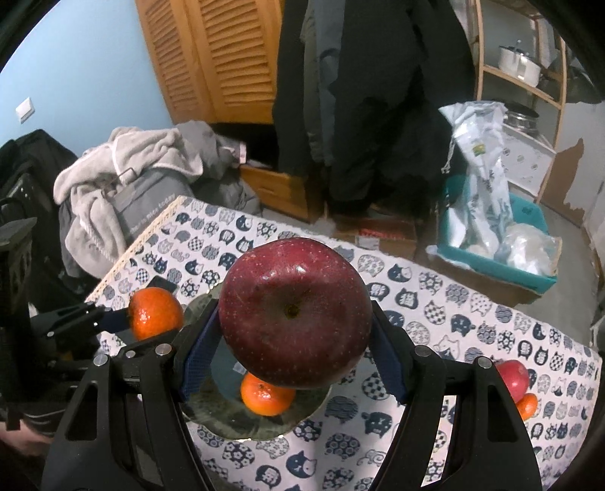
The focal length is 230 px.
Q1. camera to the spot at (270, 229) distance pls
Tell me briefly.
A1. Around 43.8 cm.

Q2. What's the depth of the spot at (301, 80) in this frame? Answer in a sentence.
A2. It's about 44.6 cm away.

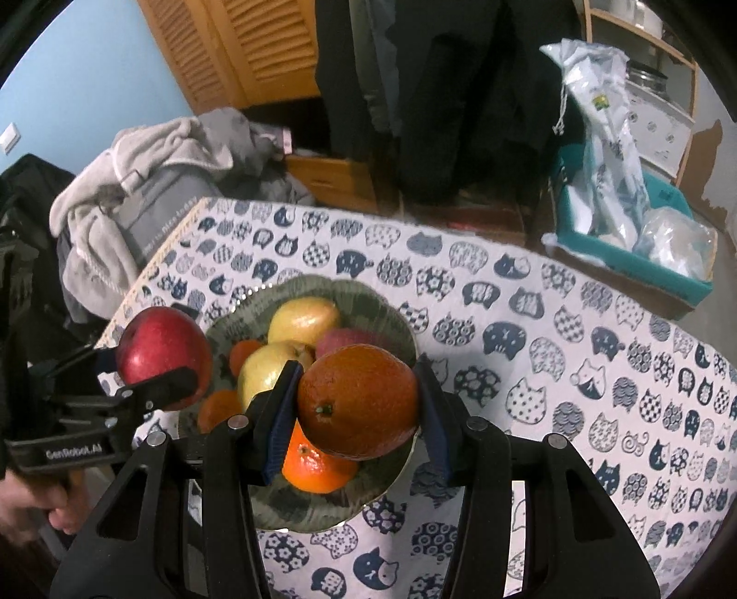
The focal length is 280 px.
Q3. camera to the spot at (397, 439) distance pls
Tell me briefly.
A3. Around 9.4 cm.

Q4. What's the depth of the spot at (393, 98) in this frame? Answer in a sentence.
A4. It's about 38.9 cm away.

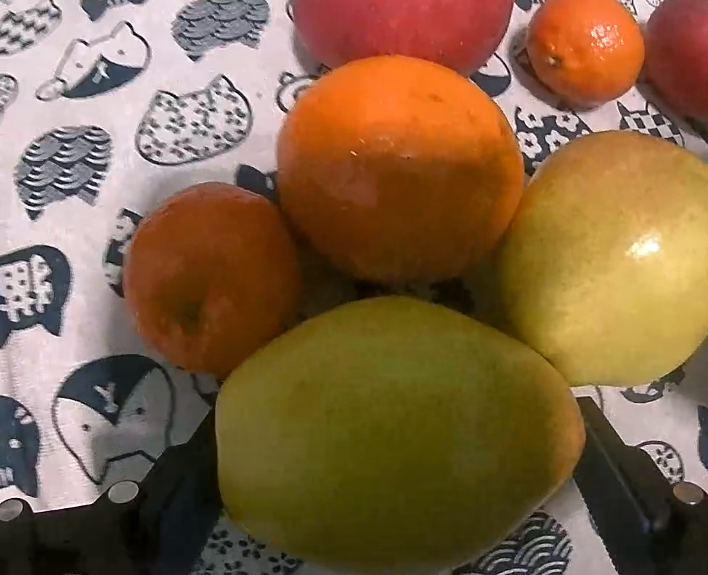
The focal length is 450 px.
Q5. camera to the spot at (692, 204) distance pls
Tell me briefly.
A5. Around 8.5 cm.

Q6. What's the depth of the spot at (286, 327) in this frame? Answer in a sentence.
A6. It's about 10.3 cm away.

